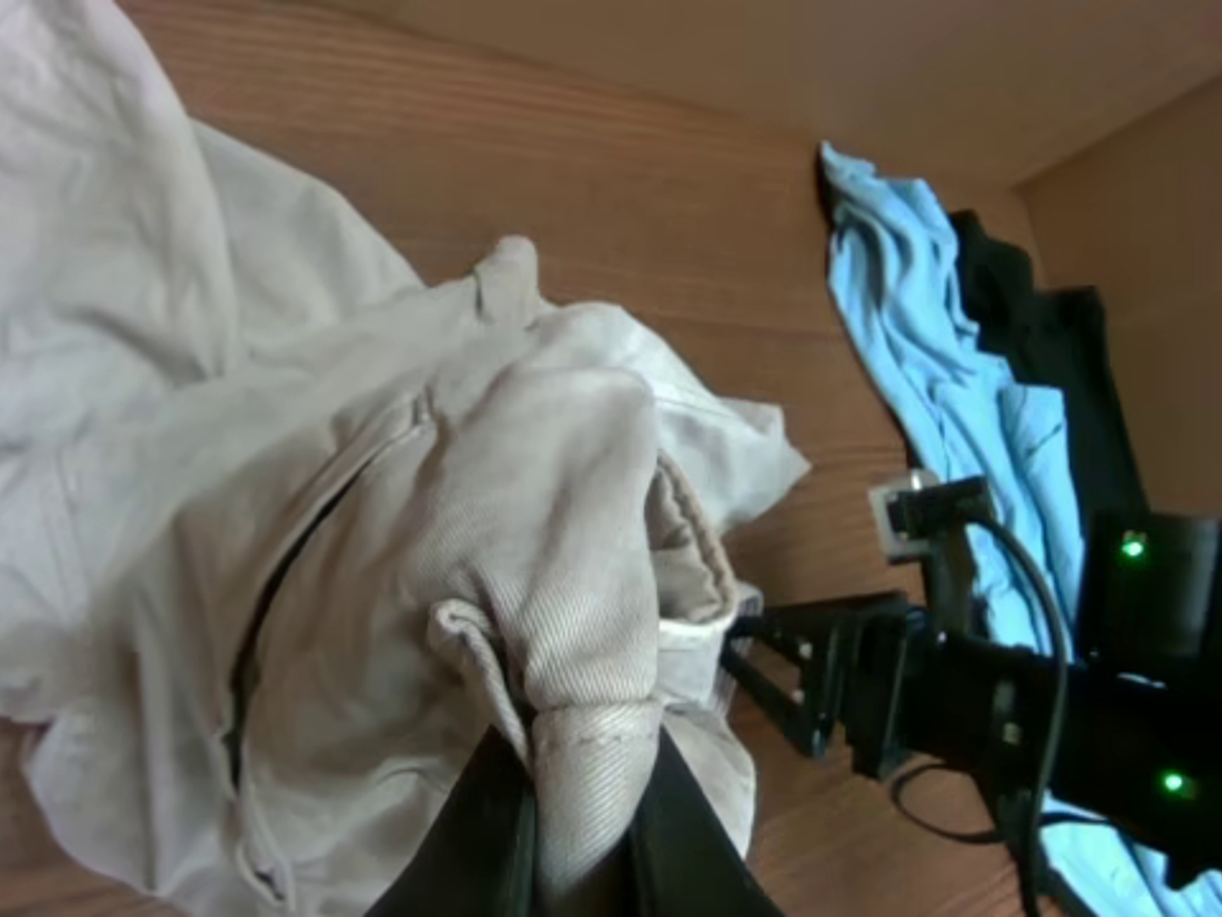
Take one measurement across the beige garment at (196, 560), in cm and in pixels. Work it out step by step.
Actual span ~ 26.6 cm
Edges: (48, 819), (381, 237)
Span in pixels = sqrt((381 - 48)**2 + (819 - 237)**2) = 671 px
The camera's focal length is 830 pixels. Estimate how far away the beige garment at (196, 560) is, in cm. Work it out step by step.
Depth = focal length * actual span / span in pixels = 830 * 26.6 / 671 = 32.9 cm
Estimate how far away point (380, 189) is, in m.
0.42
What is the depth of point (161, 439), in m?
0.32
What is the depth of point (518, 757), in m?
0.08
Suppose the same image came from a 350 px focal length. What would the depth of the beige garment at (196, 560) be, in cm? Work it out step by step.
Depth = focal length * actual span / span in pixels = 350 * 26.6 / 671 = 13.9 cm
